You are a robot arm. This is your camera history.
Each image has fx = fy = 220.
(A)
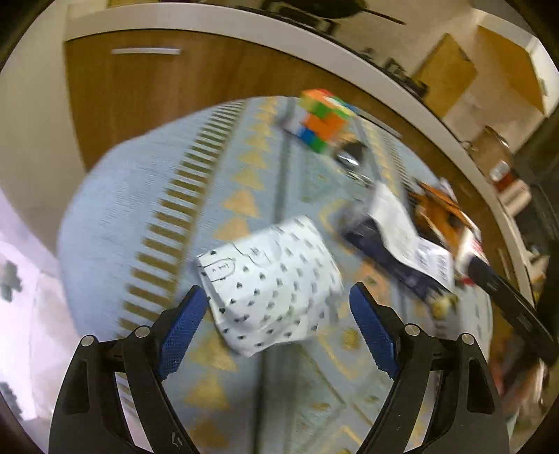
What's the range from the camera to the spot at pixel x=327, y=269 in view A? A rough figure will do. around 14 centimeters
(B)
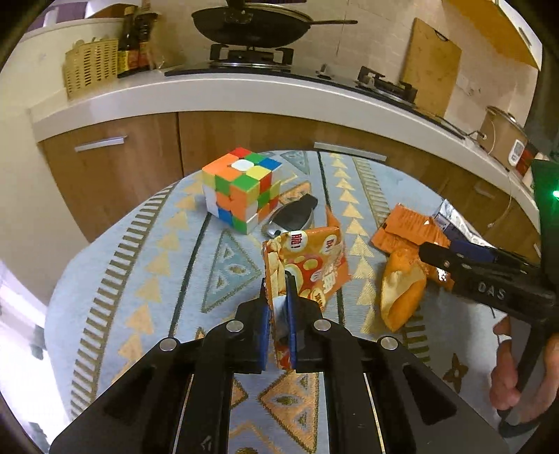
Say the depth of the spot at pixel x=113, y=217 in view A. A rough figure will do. around 12 centimeters
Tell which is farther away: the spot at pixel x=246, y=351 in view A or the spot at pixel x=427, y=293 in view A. the spot at pixel x=427, y=293 in view A
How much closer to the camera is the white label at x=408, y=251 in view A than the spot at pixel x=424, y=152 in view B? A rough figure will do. 16 centimeters
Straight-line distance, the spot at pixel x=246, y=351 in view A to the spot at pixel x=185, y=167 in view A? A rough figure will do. around 14 centimeters
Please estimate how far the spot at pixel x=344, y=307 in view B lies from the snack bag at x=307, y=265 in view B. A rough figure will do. around 7 centimeters
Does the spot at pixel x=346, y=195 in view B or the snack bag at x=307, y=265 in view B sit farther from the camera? the spot at pixel x=346, y=195 in view B
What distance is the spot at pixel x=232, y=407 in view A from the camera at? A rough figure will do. around 9 centimeters
